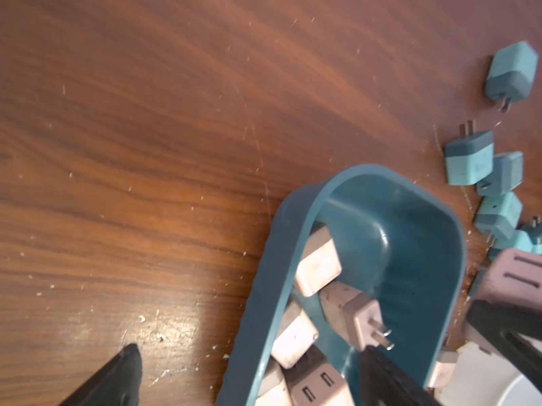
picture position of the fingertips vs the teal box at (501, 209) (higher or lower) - lower
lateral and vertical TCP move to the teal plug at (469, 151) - right 23 centimetres, up 3 centimetres
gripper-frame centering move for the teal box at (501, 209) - right 31 centimetres, down 4 centimetres
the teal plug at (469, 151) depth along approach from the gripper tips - 17 centimetres
